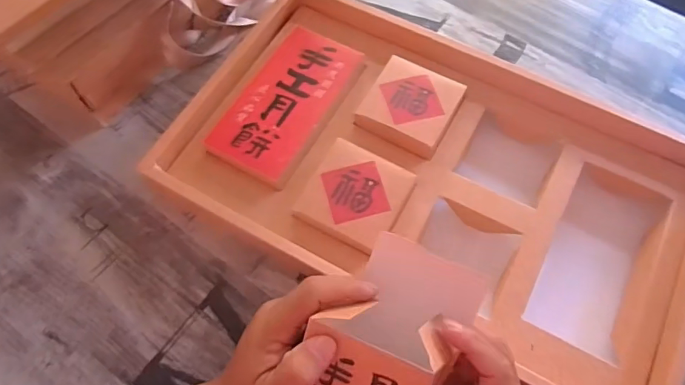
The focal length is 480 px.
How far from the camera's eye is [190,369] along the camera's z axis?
1.397 feet

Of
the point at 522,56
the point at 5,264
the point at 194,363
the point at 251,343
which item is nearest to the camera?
the point at 251,343

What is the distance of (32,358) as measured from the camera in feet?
1.428

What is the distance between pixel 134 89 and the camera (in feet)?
1.840

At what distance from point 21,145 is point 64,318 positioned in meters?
0.205

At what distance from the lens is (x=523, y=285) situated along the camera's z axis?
1.385ft

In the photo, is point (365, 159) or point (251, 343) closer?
point (251, 343)

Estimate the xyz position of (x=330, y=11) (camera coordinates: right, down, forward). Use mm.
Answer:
(-13, -201, 540)

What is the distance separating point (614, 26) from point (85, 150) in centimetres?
63.2

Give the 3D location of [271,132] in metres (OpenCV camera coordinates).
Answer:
(-0.067, -0.058, 0.467)

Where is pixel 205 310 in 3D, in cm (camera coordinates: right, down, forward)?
(-12.6, 10.9, 45.0)

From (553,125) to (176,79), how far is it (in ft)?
1.356

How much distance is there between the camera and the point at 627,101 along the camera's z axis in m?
0.538

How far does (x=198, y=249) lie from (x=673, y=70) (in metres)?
0.574

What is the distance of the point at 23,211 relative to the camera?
49.7 centimetres

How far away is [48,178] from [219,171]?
19.1 cm

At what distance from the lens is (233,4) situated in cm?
59.0

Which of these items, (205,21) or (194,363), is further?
(205,21)

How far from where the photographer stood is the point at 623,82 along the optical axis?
0.551 meters

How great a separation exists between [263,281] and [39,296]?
20.8cm

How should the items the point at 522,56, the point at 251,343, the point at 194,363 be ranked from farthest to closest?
1. the point at 522,56
2. the point at 194,363
3. the point at 251,343

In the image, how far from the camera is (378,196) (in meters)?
0.437

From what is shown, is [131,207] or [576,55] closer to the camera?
[131,207]
